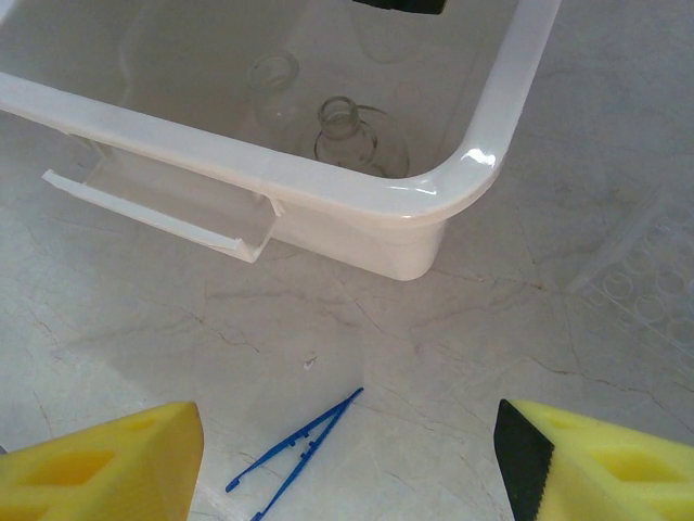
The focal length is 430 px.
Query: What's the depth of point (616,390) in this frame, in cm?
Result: 24.9 cm
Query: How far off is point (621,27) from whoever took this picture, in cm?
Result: 32.4 cm
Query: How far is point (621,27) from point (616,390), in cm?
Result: 27.2 cm
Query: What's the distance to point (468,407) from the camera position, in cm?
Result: 26.1 cm
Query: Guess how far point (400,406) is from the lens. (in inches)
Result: 10.6 in
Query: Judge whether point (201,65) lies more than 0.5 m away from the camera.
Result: no
